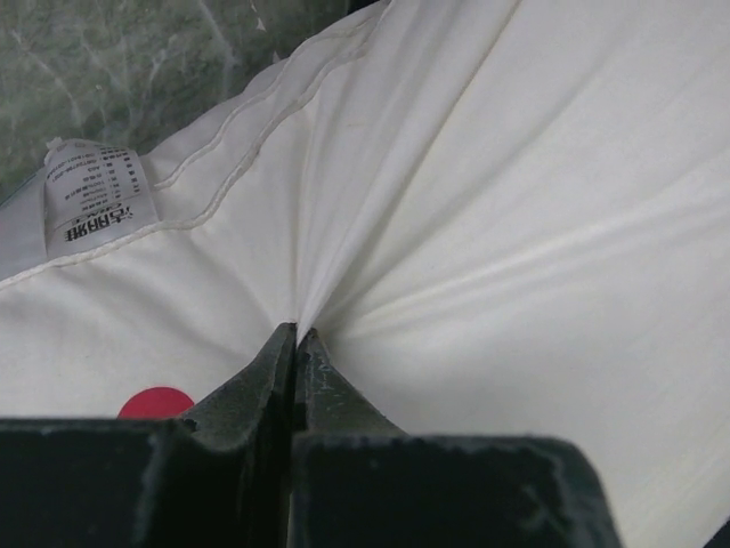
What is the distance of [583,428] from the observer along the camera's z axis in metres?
0.176

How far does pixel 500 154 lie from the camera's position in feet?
0.561

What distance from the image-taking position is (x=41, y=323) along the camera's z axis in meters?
0.193

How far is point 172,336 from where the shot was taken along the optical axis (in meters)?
0.184

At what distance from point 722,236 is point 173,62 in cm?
35.9

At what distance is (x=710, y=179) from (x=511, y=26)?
3.35 inches

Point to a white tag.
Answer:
(94, 194)

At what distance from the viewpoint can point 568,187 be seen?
0.173 metres

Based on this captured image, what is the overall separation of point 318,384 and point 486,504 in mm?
66

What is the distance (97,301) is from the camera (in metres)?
0.190

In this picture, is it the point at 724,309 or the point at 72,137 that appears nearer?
the point at 724,309

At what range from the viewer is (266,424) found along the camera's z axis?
7.7 centimetres

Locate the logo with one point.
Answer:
(156, 402)

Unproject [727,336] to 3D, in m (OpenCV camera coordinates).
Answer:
(0.127, 0.022, 0.184)

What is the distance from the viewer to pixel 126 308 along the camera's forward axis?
0.616 feet

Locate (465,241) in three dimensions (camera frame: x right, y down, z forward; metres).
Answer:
(0.033, -0.011, 0.169)

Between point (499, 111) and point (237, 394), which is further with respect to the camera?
point (499, 111)

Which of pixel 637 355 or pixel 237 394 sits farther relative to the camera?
pixel 637 355

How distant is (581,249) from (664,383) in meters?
0.057
